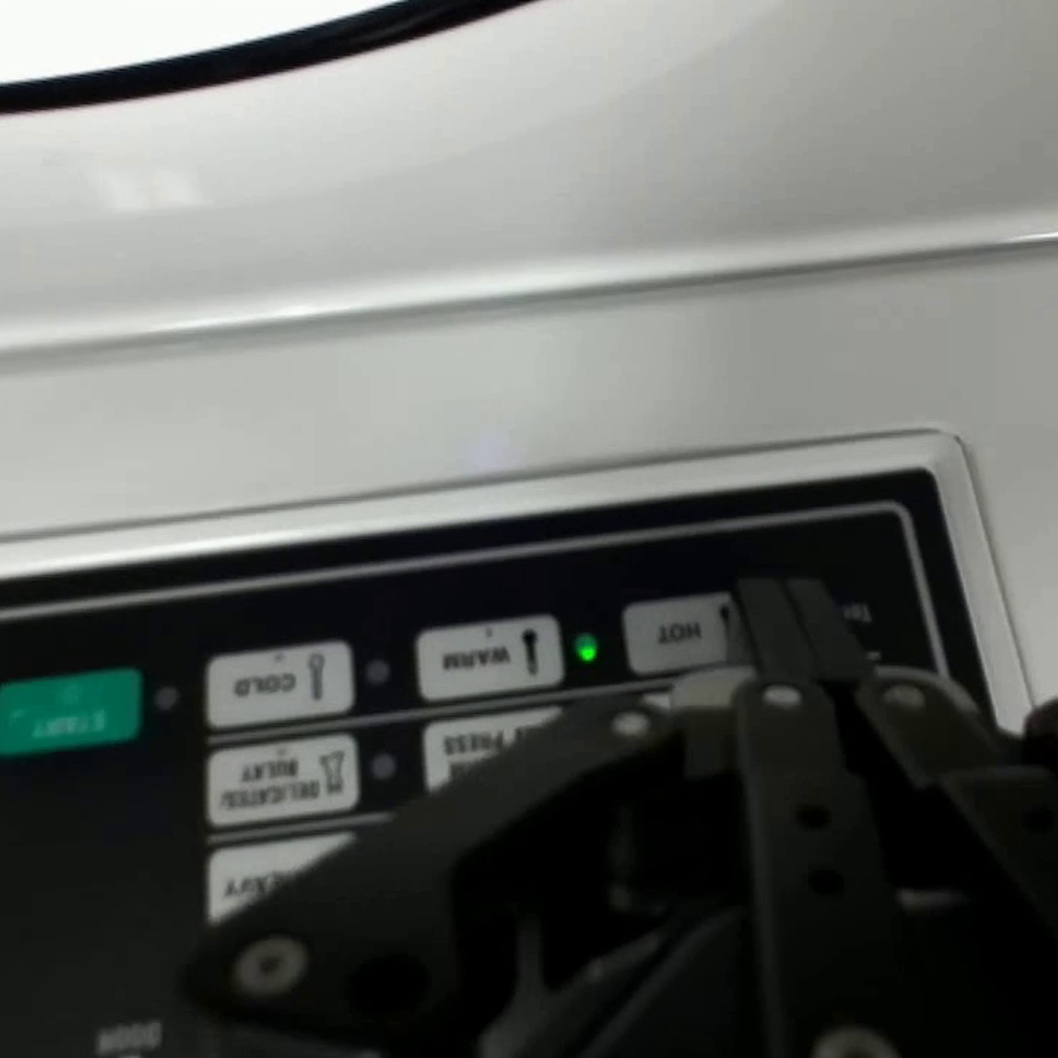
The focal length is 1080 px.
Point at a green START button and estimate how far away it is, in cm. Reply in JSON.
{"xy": [74, 710], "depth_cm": 17.0}
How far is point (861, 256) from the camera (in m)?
0.20
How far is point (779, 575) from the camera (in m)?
0.18
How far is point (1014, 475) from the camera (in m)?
0.18
